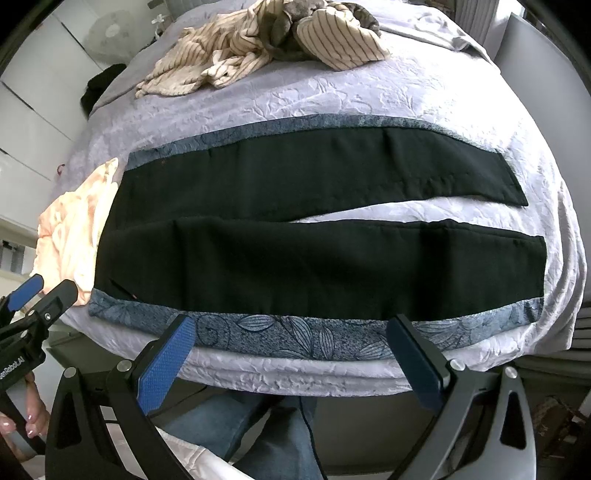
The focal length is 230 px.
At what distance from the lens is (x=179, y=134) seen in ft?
1.231

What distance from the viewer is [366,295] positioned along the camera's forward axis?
0.241 metres

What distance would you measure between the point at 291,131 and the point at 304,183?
0.104 m

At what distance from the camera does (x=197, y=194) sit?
32.5 centimetres

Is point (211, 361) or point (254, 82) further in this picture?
point (254, 82)

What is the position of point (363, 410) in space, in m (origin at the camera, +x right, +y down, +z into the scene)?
(0.281, 0.623, 0.698)

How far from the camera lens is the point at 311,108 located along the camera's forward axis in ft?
1.096

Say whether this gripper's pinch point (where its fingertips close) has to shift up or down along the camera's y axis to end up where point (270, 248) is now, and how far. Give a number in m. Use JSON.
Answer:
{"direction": "up", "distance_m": 0.040}

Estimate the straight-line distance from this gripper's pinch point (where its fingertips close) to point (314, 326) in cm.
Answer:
13.1

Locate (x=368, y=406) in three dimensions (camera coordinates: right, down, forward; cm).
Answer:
(29.9, 60.7, 69.9)

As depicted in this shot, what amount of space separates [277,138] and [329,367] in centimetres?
33.5

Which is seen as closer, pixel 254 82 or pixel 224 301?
pixel 224 301

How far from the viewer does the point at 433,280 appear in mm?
217

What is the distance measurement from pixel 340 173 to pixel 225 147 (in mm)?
197

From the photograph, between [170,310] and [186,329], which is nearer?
[186,329]

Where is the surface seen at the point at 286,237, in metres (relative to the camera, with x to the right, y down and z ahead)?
(-0.006, -0.015, 0.256)

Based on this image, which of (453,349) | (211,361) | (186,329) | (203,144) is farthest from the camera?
(203,144)

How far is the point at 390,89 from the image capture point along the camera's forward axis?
1.034 feet

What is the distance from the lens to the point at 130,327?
0.931 ft

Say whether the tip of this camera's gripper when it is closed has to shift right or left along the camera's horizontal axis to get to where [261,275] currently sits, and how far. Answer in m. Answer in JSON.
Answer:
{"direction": "left", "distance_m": 0.037}

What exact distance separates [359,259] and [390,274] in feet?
0.130

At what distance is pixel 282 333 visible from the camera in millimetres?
252

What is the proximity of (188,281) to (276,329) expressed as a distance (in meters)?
0.132

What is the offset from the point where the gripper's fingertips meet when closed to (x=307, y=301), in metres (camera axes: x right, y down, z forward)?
(0.017, 0.020, 0.126)

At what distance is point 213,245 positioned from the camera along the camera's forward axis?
269 millimetres

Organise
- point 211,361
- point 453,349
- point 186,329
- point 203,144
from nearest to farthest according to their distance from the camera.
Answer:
point 186,329 → point 453,349 → point 211,361 → point 203,144

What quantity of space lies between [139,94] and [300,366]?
87.2 cm
